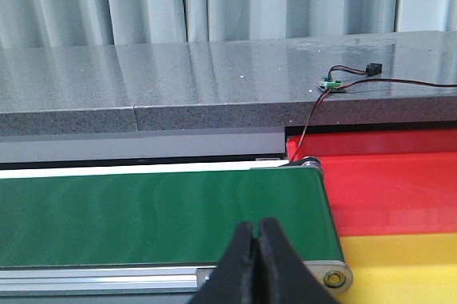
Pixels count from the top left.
1. From where the fingers are now, what move reaches the yellow tray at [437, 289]? Give all three directions. A rough figure will do. Write numbers in words.
Right by sixteen centimetres, then down by seventeen centimetres, then forward by eighteen centimetres
